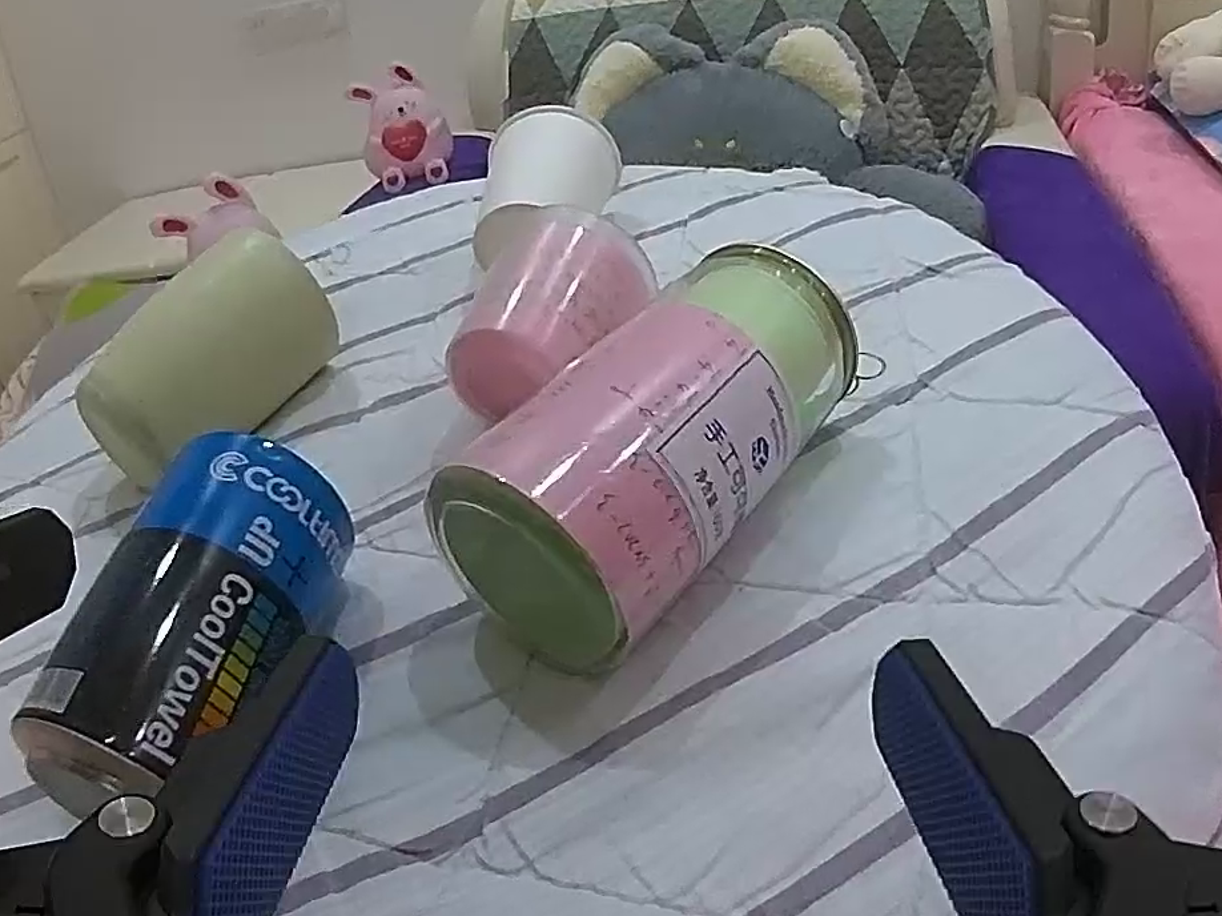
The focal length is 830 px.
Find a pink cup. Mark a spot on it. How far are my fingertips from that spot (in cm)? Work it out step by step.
Where the fingertips would meet: at (622, 665), depth ≈ 12.9 cm
Pink cup: at (570, 280), depth ≈ 27.9 cm
Forward = object depth − fingertip depth = 27.9 − 12.9 = 15.0 cm
Right of the fingertips ≈ -1.6 cm
Down from the fingertips ≈ -9.1 cm
Distance = √(forward² + right² + down²) = √(15.0² + (-1.6)² + (-9.1)²) = 17.6 cm
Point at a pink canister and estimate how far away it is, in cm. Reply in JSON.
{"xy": [577, 521], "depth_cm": 17.9}
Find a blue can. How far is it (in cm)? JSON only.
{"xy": [229, 562], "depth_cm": 18.9}
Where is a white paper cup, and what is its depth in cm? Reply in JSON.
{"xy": [555, 153], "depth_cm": 38.2}
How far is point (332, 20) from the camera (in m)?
1.25
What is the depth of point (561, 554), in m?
0.18
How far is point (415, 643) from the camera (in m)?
0.23
